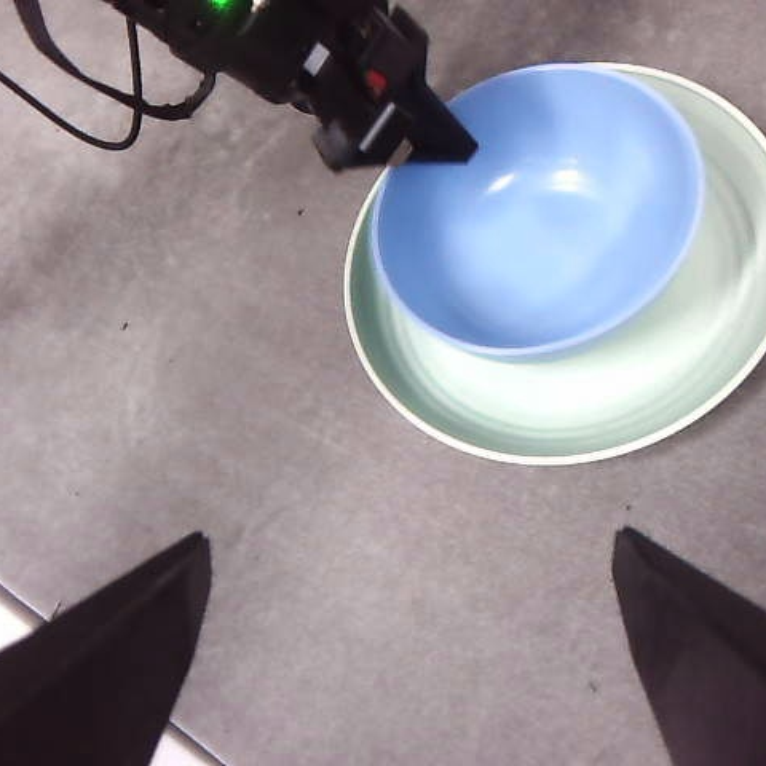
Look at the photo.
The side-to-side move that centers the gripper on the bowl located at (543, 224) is 6.5 cm to the right.
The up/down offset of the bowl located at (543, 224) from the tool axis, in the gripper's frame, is 1.6 cm up.
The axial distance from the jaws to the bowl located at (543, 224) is 25.6 cm.
